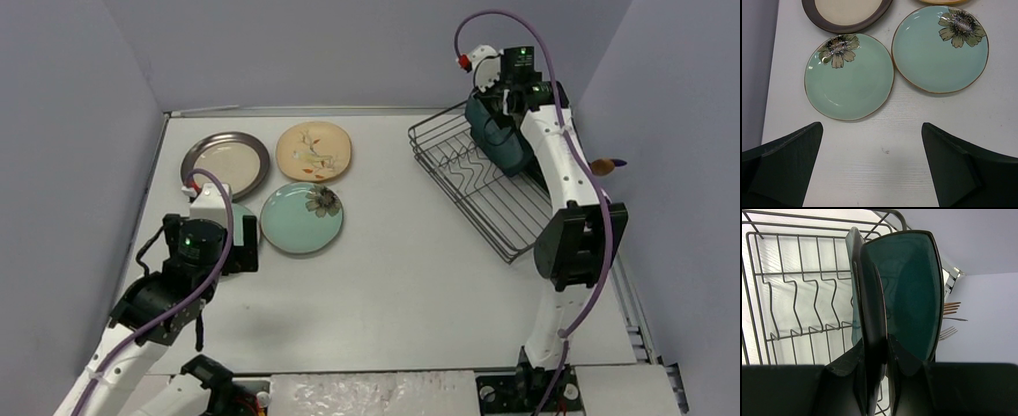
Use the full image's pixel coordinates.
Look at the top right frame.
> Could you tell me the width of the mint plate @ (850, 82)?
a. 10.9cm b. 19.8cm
b. 19.8cm
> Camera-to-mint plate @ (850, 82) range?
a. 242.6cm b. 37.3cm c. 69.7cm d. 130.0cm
b. 37.3cm
